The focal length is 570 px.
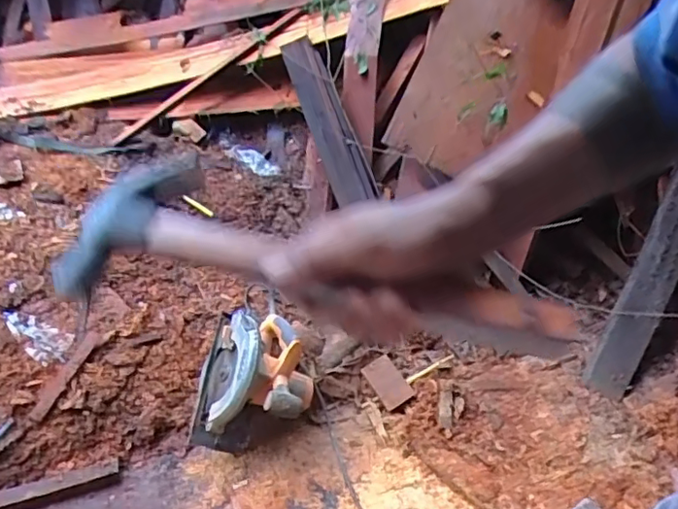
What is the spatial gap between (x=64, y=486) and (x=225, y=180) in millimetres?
852

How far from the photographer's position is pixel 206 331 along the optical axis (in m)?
1.366

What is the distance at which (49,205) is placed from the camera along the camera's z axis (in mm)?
1517

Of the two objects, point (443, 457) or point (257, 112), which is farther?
point (257, 112)

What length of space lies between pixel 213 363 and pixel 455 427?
59.2cm

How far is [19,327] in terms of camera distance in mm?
1303

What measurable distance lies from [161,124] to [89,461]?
0.956 metres

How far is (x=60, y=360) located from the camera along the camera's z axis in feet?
4.138

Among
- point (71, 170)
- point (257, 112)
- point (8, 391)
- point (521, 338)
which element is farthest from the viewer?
point (257, 112)

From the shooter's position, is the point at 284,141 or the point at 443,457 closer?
the point at 443,457

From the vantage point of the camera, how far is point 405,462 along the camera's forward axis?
1.296 m

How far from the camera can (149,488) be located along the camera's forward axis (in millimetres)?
1223

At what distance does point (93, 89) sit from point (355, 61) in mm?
889

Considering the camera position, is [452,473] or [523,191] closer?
[523,191]

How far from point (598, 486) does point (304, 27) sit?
1.389 meters

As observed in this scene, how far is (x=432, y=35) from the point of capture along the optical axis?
1624mm

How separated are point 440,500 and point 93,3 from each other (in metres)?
1.784

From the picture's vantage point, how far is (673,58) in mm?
327

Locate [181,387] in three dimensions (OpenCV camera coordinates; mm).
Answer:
(-367, 308, 1324)

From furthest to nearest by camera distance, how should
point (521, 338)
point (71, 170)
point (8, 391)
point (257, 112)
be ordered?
point (257, 112)
point (71, 170)
point (8, 391)
point (521, 338)

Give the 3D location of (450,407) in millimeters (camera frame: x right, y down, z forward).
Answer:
(269, 370, 1380)

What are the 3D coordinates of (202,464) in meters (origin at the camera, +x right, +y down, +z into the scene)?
(-0.299, 0.461, 1.249)

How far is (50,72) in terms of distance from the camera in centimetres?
191.9
